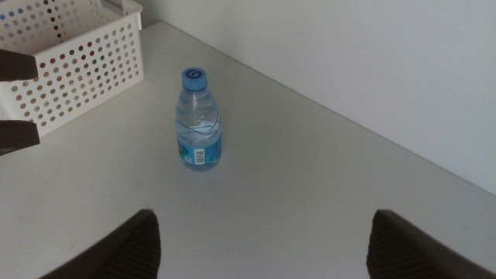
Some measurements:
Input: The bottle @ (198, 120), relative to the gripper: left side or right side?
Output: left
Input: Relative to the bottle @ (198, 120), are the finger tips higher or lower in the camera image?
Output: lower
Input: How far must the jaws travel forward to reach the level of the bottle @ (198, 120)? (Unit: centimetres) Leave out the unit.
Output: 34.3
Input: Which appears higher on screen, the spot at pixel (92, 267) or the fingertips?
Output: the fingertips
